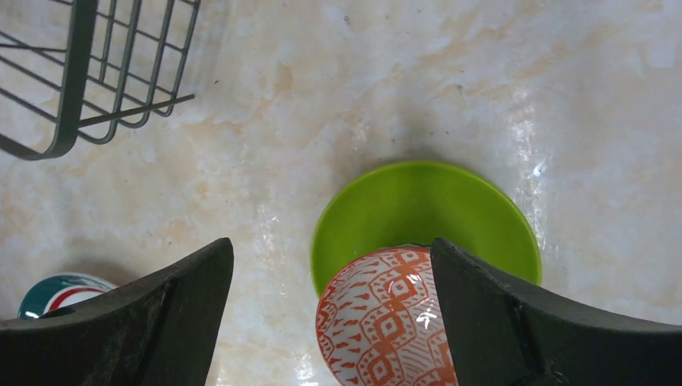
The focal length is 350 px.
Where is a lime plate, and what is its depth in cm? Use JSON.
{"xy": [417, 201], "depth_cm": 23.5}
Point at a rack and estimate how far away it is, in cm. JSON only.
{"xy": [79, 56], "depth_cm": 14.8}
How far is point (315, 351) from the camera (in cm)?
29.2
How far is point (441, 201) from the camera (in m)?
0.230
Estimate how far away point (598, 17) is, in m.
0.191
